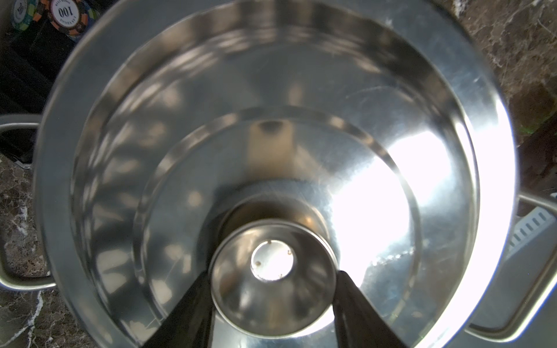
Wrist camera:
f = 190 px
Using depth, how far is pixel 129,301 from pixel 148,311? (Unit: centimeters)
1.2 cm
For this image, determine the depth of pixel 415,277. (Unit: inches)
4.7 in
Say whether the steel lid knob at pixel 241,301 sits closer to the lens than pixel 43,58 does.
yes
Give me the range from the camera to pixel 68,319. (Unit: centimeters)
32.3 cm
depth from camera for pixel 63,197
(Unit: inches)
4.0 in
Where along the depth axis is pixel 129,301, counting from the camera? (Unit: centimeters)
11.4 cm
